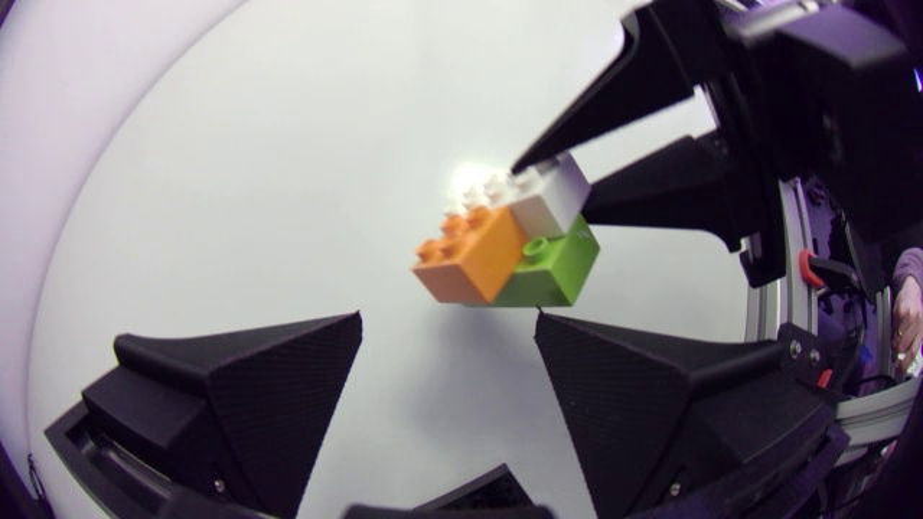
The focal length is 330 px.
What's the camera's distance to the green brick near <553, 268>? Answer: roughly 0.101 metres
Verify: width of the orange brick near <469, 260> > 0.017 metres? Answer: yes
